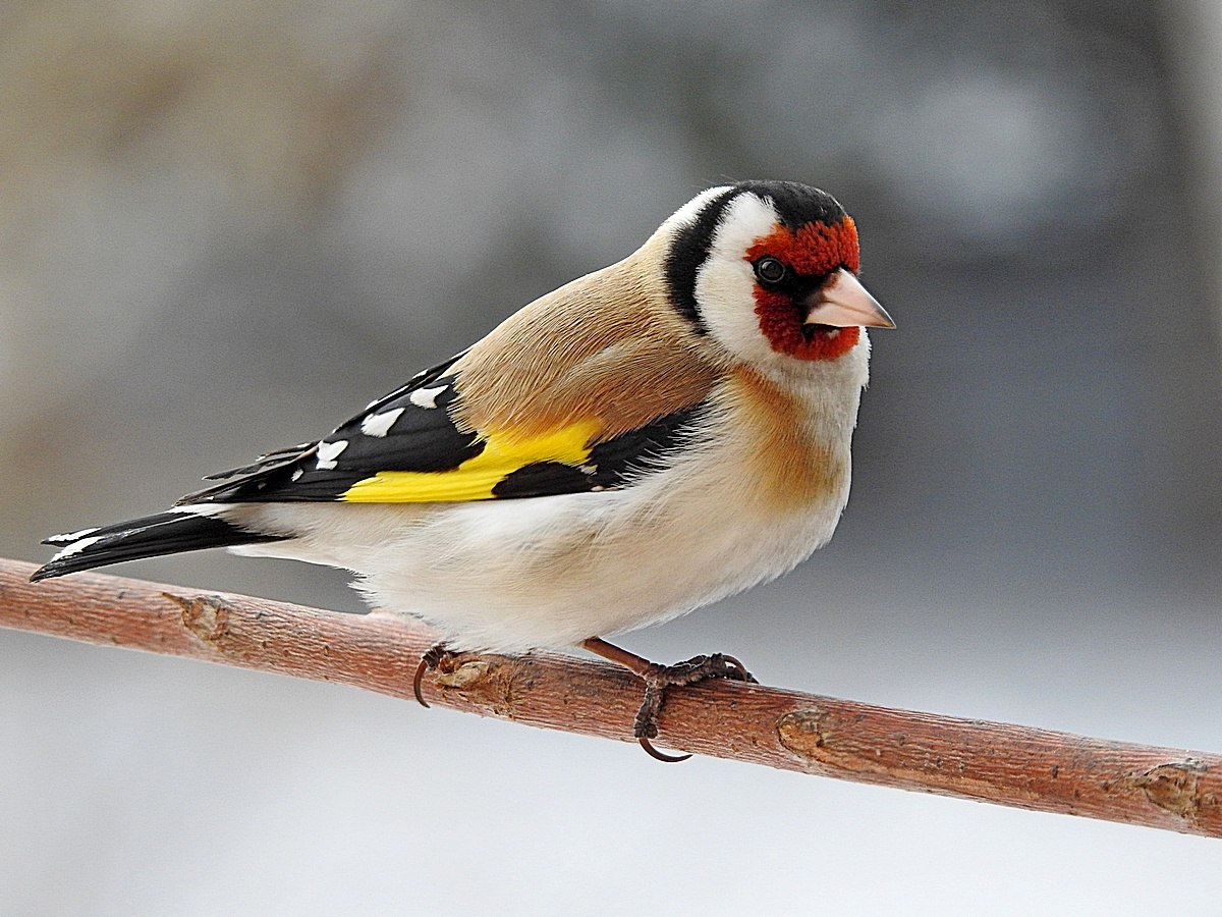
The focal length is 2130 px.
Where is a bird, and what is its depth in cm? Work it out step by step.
Location: (581, 448)
Edge pixels: (32, 577), (893, 326)
Apparent size = √((893 − 32)² + (577 − 326)²) = 897 px
Physical size ≈ 11.8 cm
Distance = focal length × physical size ÷ apparent size = 2130 × 11.8 ÷ 897 = 28.0 cm
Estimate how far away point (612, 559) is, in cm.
27.2
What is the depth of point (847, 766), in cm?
27.0
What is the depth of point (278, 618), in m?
0.316
